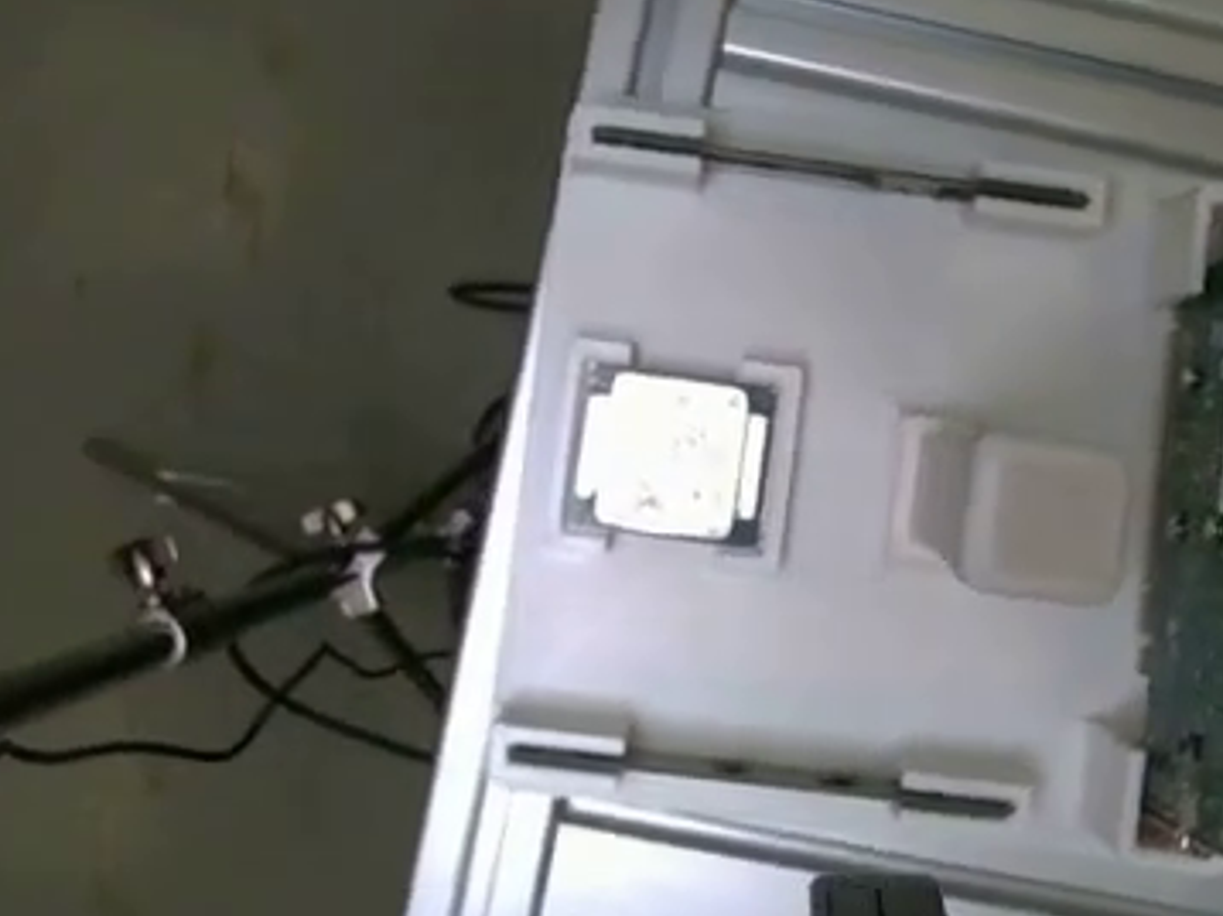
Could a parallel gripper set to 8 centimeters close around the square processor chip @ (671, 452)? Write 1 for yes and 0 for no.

1

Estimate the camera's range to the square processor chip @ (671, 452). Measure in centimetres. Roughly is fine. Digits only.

37

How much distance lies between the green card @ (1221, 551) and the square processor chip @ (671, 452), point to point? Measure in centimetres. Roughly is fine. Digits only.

14

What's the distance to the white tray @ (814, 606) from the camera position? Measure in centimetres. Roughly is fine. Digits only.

38

